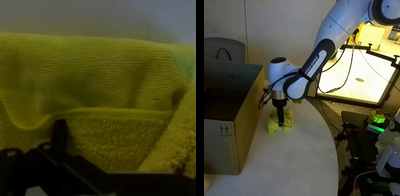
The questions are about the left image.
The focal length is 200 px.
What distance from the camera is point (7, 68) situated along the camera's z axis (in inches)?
5.24

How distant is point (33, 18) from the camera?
15.6 centimetres

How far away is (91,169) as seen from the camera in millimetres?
89

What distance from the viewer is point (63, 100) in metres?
0.14

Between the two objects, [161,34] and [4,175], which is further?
[161,34]

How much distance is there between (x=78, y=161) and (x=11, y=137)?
79 millimetres

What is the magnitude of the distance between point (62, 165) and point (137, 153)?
0.07m

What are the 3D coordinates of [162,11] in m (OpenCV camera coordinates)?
(0.049, -0.067, 0.159)

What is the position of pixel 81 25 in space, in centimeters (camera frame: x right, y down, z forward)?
(-1.3, -5.8, 15.9)

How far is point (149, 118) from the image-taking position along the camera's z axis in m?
0.14

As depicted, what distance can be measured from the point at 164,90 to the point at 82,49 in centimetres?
6.1

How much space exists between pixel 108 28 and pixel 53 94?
69 millimetres

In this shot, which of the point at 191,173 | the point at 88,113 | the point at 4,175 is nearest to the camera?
the point at 4,175

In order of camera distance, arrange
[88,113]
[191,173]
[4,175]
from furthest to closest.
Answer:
[88,113] → [191,173] → [4,175]

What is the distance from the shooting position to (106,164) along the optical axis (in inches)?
5.80

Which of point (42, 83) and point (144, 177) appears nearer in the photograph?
point (144, 177)

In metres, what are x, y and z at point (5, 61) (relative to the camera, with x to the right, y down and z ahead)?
(-0.063, -0.025, 0.131)

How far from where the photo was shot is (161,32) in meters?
0.16

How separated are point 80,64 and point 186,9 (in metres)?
0.10

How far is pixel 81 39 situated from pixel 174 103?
0.08 meters

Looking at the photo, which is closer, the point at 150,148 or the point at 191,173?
the point at 191,173

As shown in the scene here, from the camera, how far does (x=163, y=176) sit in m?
0.10

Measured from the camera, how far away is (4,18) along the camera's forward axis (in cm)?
15.5
